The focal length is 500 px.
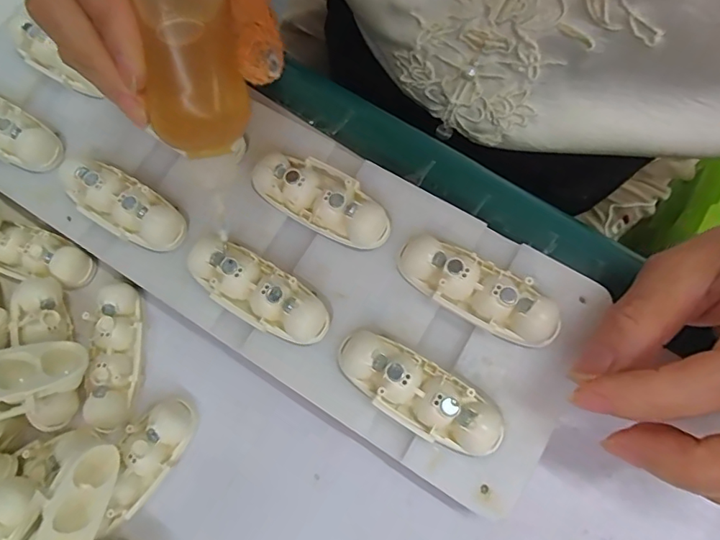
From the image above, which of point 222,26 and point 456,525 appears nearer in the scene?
point 222,26

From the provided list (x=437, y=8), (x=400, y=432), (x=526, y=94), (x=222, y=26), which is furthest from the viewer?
(x=526, y=94)

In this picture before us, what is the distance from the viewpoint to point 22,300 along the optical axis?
0.655ft

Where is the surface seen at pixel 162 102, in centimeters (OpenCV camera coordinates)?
(-6.4, -5.5, 15.5)

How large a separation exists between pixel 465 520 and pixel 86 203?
201mm

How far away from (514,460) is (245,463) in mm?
105

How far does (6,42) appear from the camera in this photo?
0.233m

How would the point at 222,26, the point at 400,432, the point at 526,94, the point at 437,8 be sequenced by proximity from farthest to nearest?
the point at 526,94 → the point at 437,8 → the point at 400,432 → the point at 222,26

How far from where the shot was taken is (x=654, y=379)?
0.158 m

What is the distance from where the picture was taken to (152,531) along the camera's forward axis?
0.655 feet

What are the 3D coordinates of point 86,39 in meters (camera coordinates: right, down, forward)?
(-0.088, -0.075, 0.150)

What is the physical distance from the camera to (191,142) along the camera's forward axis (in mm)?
163

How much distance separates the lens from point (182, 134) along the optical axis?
0.162 metres

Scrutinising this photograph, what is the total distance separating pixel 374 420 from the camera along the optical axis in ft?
0.638

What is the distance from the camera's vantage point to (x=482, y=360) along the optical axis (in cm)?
20.1

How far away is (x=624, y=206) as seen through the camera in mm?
426

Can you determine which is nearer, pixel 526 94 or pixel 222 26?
pixel 222 26

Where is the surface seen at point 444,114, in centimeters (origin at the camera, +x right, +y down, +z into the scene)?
(4.6, -8.9, 28.9)

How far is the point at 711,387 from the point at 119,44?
0.651 feet

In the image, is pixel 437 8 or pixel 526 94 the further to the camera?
pixel 526 94

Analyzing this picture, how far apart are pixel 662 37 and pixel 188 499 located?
0.918ft

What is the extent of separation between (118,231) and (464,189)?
156 millimetres

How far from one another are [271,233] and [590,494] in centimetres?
16.1
